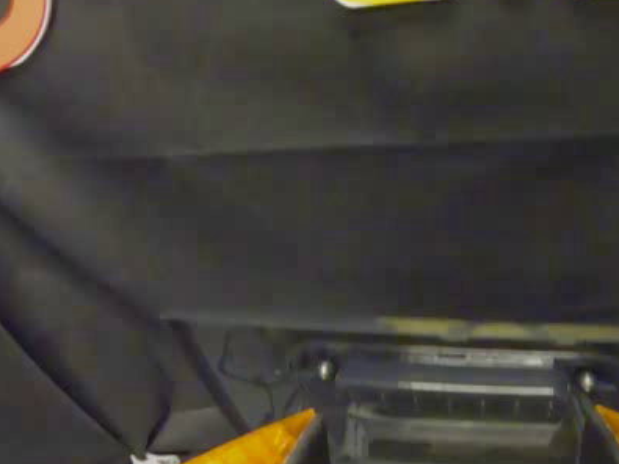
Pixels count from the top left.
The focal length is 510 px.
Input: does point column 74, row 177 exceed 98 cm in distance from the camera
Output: no
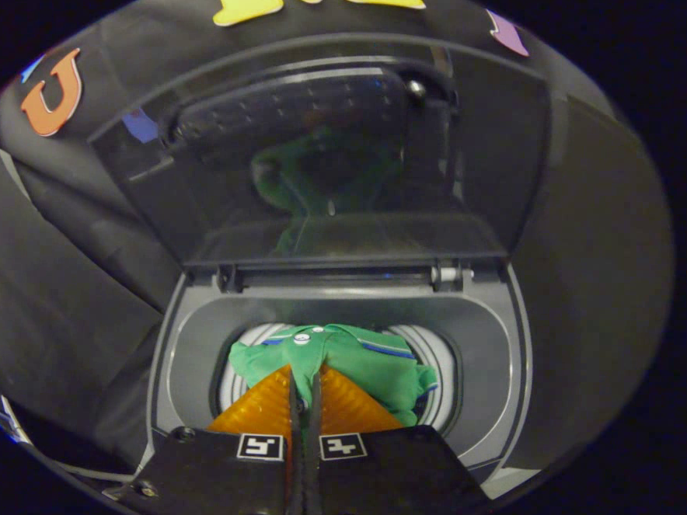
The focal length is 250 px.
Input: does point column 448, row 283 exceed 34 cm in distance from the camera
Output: no
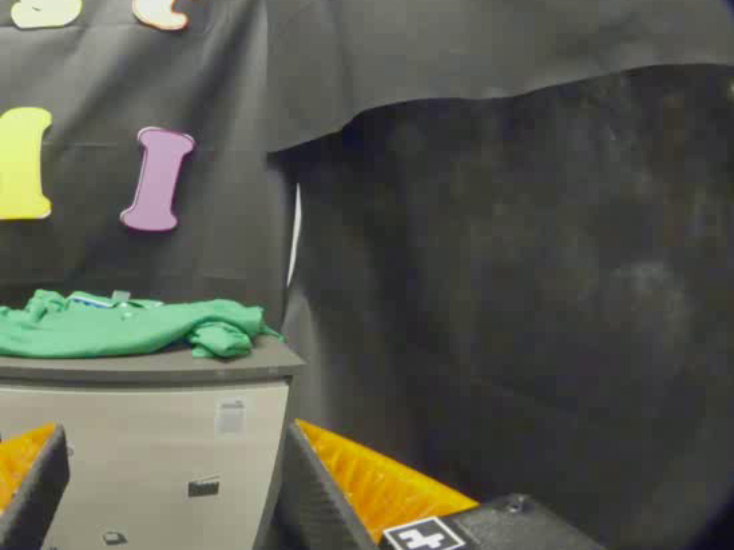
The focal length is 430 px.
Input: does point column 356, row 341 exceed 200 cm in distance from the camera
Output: no
